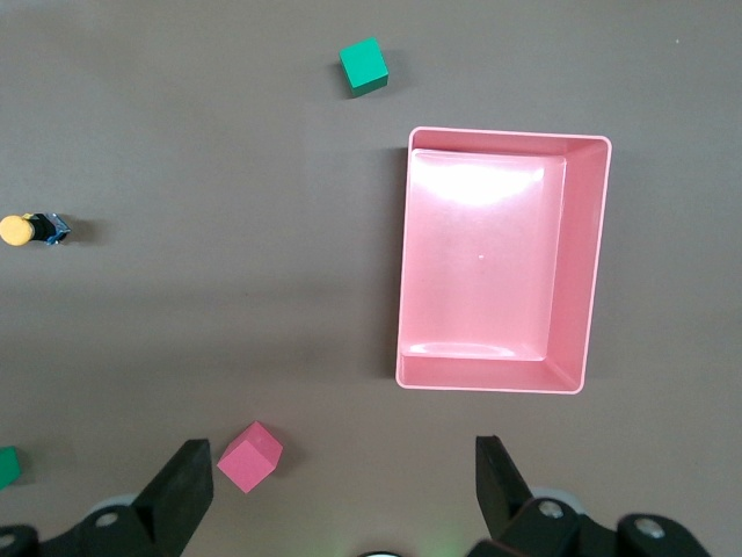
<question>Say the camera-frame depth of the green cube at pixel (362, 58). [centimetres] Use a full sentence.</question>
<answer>In camera coordinates, the green cube at pixel (362, 58) has a depth of 55.7 centimetres.</answer>
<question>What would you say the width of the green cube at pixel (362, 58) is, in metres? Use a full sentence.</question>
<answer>The width of the green cube at pixel (362, 58) is 0.049 metres.</answer>
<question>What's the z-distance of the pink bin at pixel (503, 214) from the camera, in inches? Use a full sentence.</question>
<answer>The estimated depth of the pink bin at pixel (503, 214) from the camera is 24.9 inches.</answer>
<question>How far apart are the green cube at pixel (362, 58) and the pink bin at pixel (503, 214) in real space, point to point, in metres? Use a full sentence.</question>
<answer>The 3D distance between the green cube at pixel (362, 58) and the pink bin at pixel (503, 214) comes to 0.280 metres.</answer>
